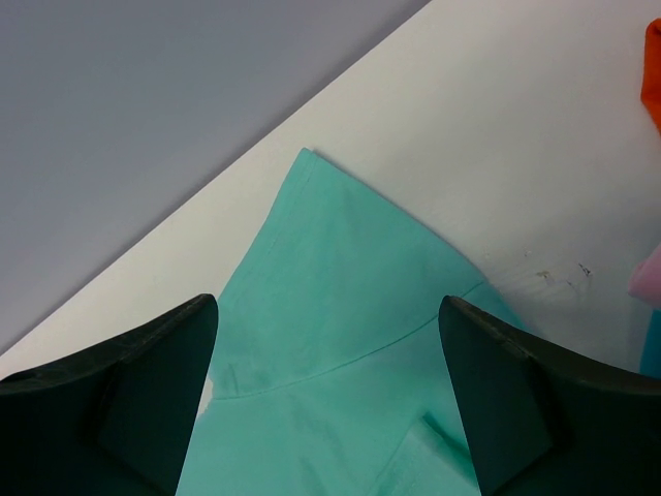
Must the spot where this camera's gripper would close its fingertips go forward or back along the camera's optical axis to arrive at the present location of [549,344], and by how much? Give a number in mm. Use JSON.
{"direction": "back", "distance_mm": 56}

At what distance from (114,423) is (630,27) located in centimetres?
24.5

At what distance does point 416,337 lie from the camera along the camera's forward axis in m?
0.210

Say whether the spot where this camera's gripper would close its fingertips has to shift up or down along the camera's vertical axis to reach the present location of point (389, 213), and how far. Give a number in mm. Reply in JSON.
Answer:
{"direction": "up", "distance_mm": 37}

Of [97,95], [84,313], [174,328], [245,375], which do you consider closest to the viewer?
[174,328]

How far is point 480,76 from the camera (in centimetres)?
21.4

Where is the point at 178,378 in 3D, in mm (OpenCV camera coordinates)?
(-42, 37, 113)

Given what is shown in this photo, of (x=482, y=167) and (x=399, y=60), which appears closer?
(x=482, y=167)

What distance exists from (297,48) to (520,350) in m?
0.217

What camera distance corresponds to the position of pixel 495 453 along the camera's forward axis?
0.317 feet

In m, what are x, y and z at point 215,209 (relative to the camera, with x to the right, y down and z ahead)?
(-0.085, -0.028, 0.305)

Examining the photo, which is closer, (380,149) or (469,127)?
(469,127)

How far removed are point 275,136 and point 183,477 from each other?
0.248 m

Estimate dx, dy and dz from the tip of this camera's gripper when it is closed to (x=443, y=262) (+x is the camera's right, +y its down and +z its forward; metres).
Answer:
(0.062, -0.010, 0.059)

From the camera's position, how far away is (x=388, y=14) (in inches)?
9.61

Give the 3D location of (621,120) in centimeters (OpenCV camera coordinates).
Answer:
(13.0, -5.6, 17.8)

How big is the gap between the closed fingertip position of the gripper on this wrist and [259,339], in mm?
129

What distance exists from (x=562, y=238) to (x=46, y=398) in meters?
0.195

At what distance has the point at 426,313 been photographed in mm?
209

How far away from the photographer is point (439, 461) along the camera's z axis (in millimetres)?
196

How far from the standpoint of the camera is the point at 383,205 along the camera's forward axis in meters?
0.231

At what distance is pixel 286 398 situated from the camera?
24.7cm

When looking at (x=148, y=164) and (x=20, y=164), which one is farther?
(x=148, y=164)

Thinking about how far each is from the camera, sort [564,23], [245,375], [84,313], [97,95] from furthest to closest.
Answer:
[84,313]
[245,375]
[97,95]
[564,23]

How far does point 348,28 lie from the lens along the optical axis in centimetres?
24.3

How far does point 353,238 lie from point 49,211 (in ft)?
0.720

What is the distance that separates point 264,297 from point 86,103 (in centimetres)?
15.1
